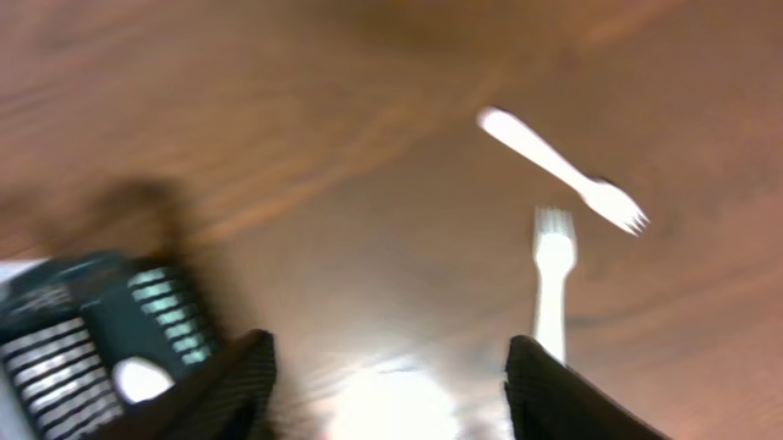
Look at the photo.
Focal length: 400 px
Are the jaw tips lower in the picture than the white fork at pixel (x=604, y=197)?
Yes.
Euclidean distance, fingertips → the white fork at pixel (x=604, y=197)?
About 0.312 m.
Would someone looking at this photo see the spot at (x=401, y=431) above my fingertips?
No.
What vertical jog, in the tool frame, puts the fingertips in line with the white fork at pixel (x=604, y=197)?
0.054 m down.
